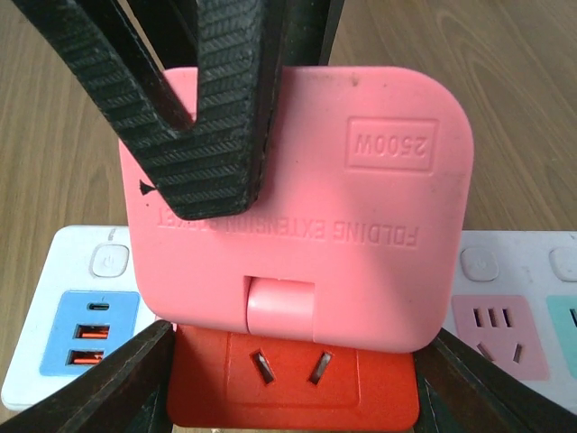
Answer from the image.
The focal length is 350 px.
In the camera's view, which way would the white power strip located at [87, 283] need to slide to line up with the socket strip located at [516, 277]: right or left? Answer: right
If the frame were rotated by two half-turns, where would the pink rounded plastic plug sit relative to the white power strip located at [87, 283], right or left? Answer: right
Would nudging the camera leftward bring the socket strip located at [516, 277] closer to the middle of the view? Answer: no
